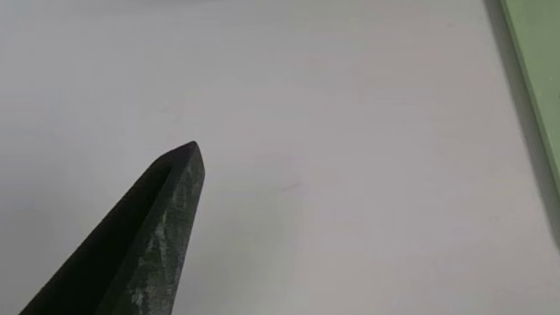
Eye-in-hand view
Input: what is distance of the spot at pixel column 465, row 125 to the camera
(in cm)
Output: around 31.8 cm
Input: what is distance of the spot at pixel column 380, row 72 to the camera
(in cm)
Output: around 33.5 cm
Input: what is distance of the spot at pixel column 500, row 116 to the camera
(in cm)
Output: around 31.7 cm
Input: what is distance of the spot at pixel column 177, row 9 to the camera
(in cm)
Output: around 36.5 cm
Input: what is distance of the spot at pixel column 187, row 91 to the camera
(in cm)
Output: around 34.6 cm
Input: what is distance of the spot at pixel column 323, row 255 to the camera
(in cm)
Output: around 30.4 cm
